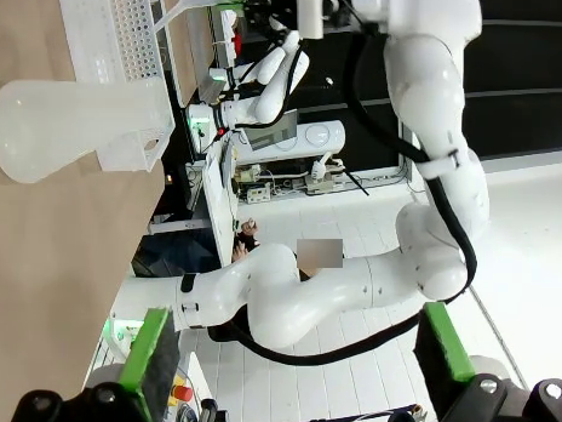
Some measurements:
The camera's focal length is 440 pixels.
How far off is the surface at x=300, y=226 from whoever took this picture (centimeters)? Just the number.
436.7
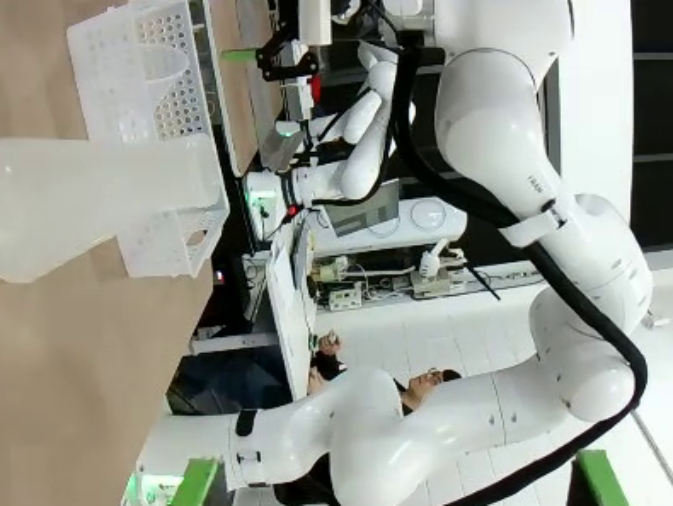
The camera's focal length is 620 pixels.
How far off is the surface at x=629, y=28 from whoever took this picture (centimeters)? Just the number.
368.5
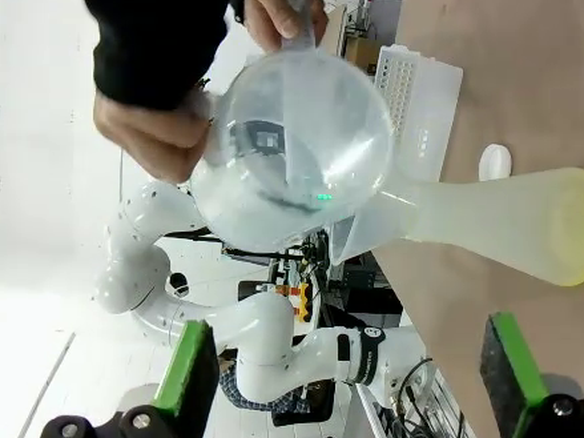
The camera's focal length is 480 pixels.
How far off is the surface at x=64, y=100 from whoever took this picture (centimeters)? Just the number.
453.1
